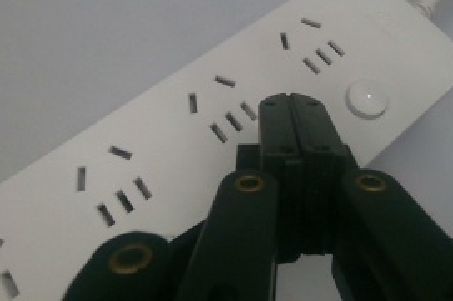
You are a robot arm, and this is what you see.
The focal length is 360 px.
The camera depth at the round white button is thirteen centimetres.
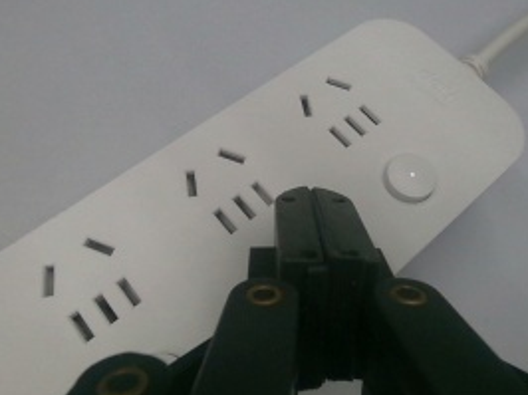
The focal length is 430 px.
The camera depth at the round button is twelve centimetres.
